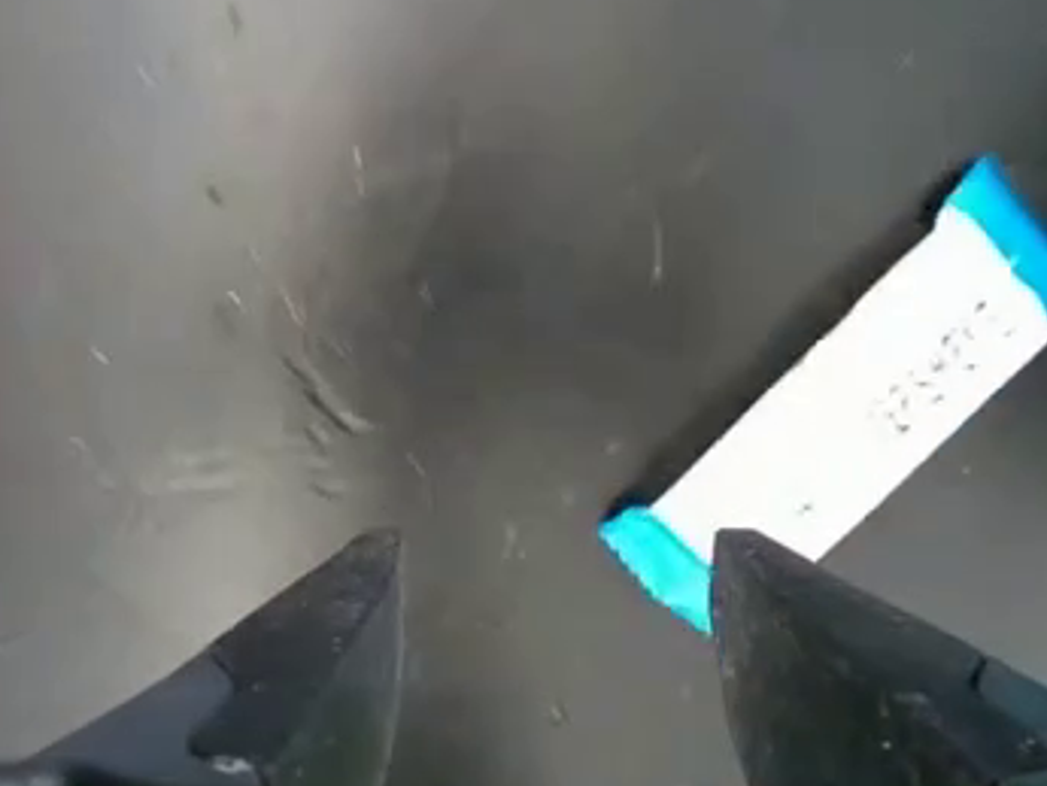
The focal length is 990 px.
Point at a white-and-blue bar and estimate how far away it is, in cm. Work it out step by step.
Position in the image: (851, 402)
Opposite edges: (652, 598), (1040, 221)
Size in the image = sqrt((1040 - 652)^2 + (598 - 221)^2) = 541 px
Actual size ≈ 9.8 cm
Depth = focal length * actual size / size in the image = 990 * 9.8 / 541 = 17.9 cm
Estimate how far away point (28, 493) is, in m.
0.183
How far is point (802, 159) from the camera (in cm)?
17.3
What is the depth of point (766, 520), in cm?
18.5
